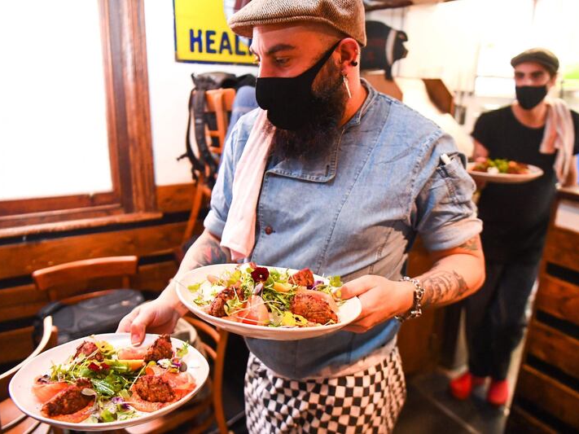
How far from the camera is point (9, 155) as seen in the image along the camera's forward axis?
2.08m

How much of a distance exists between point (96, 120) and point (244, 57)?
2.65ft

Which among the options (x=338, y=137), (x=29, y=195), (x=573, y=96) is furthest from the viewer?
(x=29, y=195)

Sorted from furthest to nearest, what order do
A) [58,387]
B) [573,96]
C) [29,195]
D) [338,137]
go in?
[29,195], [573,96], [338,137], [58,387]

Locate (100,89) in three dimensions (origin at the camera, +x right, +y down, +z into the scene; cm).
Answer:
(-92, -62, 221)

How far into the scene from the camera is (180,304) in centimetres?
106

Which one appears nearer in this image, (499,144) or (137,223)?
(499,144)

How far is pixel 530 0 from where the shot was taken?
1.69 m

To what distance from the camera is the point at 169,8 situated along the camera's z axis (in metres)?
1.57

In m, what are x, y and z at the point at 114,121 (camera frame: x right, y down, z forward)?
(-0.88, -0.48, 2.26)

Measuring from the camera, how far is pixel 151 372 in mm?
933

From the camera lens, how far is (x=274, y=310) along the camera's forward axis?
3.14 feet

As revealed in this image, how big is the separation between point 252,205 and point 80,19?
4.83 ft

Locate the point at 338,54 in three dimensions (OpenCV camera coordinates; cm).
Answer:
(11, -37, 103)

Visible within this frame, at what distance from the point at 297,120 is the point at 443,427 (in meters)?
2.06

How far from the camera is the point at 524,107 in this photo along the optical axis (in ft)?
6.12

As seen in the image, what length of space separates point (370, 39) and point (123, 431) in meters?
2.07

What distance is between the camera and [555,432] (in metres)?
1.99

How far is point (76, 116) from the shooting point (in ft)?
7.18

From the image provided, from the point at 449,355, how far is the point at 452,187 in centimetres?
203

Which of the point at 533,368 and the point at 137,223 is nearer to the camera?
the point at 533,368

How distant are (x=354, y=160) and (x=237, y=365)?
6.23ft

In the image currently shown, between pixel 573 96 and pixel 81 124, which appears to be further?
pixel 81 124
